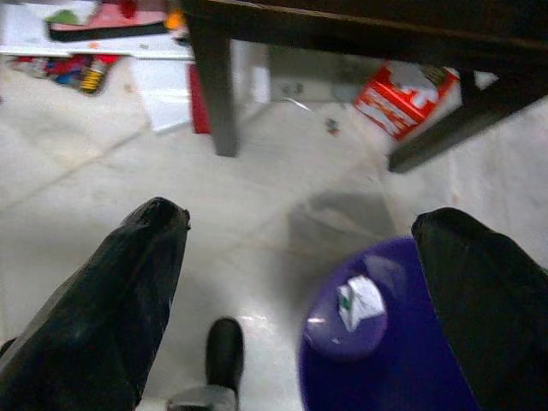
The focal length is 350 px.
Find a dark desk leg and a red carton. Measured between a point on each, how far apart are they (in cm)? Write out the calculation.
Dark desk leg: at (210, 43), depth ≈ 30.3 cm
Red carton: at (404, 93), depth ≈ 60.1 cm
Offset across the image ≈ 29.0 cm
Depth offset = 60.1 - 30.3 = 29.8 cm
Straight-line distance = √(offset across the image² + depth offset²) = √(29.0² + 29.8²) = 41.6 cm
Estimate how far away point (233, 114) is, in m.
0.475
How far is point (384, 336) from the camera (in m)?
0.591
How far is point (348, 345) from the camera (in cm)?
60.8
